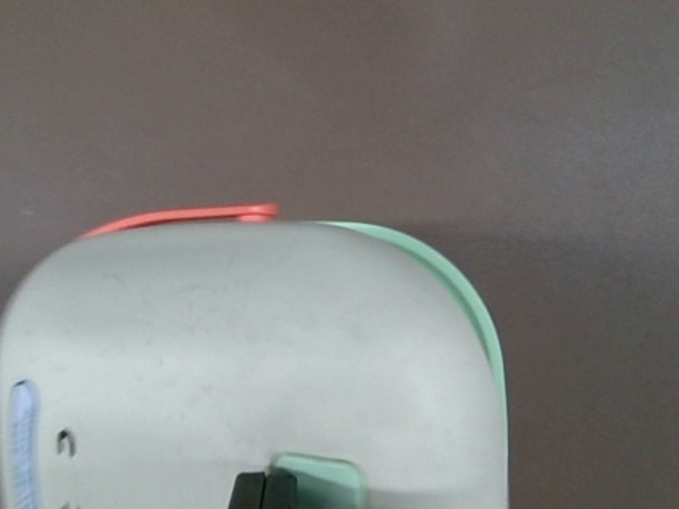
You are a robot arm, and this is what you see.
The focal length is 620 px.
what depth is the point at (37,60) at
[millimeters] No need to be exact.
405 millimetres.
Estimate the distance from the camera to the point at (415,52). [millimeters] No need to be exact.
379 millimetres.
How much distance lies between the point at (258,421) and the point at (129,223), point to point in millimeters? No need to be exact.
275 millimetres.
Figure out whether the point at (616,63) or the point at (258,421) is nearer the camera.
The point at (258,421).
Distance of the point at (52,232) from the lens in millimeters? No need to be exact.
409 millimetres.
Tell me the distance from the viewpoint to the point at (289,2). [millimeters] No need to be exact.
385 millimetres.
In this picture, how far from the camera is the point at (129,223) in millimeters? No need to be exact.
402 millimetres.
What's the straight distance from the point at (52,232) over to the point at (415,52) in millimeters? No need to be exact.
262 millimetres.
